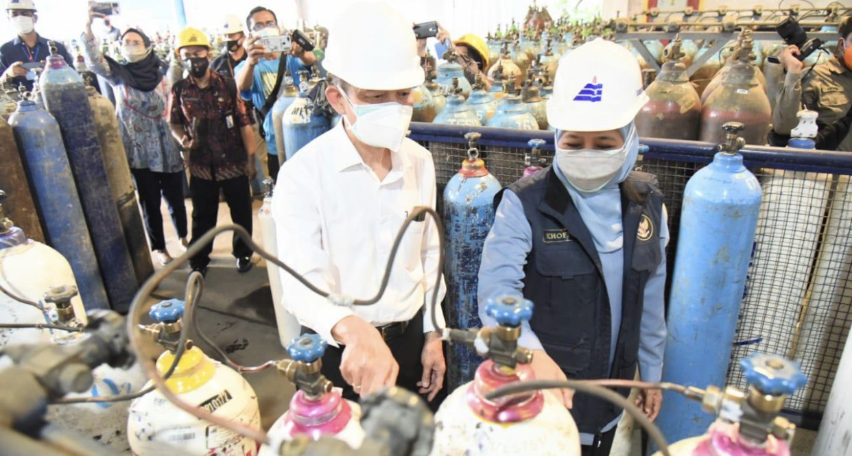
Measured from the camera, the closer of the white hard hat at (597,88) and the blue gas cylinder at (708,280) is the white hard hat.
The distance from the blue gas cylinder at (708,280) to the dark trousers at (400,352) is 0.87m.
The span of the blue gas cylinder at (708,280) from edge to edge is 0.19m.
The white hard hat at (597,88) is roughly 0.20m across.
